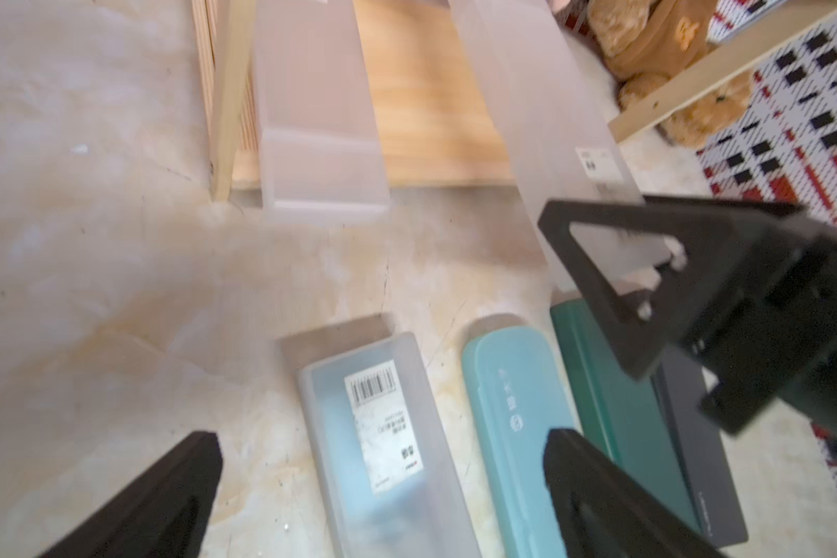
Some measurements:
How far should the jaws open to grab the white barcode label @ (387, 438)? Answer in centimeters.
About 3.1 cm across.
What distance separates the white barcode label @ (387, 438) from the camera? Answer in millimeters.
It's 188 mm away.
